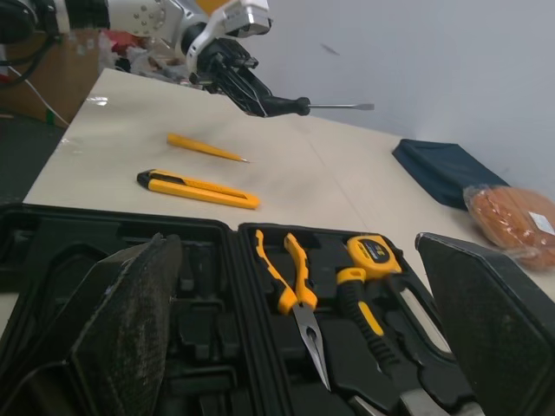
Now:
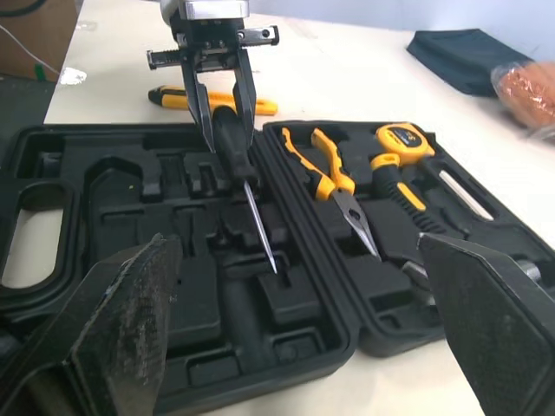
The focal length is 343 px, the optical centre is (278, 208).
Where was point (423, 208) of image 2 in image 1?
[381, 333]
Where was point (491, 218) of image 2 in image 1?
[447, 350]
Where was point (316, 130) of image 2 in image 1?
[289, 235]
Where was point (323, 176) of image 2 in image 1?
[287, 287]
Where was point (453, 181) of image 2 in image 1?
[414, 303]
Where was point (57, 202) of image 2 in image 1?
[14, 287]
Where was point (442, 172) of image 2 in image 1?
[406, 292]
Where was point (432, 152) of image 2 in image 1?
[398, 270]
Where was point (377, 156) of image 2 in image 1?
[344, 269]
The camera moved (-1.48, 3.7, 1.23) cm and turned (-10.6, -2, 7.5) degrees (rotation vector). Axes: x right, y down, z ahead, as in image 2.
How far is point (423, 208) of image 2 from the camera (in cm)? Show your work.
In image 1: (381, 333)
Lens distortion: small
Without the rotation = (381, 333) rotated by (10.6, 2, -7.5) degrees = (400, 252)
Parallax in y = 252 − 208 = 44 px
Pixels from centre = 252 − 208 = 44 px
Depth = (focal length × move down − pixels from centre × move ahead) ÷ parallax = (343 × 3.7 − 44 × 1.23) ÷ 44 = (1269.1 − 54.12) ÷ 44 = 1214.98 ÷ 44 = 27.6 cm
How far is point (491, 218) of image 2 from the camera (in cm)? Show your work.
In image 1: (447, 350)
Lens distortion: small
Without the rotation = (447, 350) rotated by (10.6, 2, -7.5) degrees = (466, 260)
Parallax in y = 260 − 218 = 42 px
Pixels from centre = 260 − 208 = 52 px
Depth = (focal length × move down − pixels from centre × move ahead) ÷ parallax = (343 × 3.7 − 52 × 1.23) ÷ 42 = (1269.1 − 63.96) ÷ 42 = 1205.14 ÷ 42 = 28.7 cm
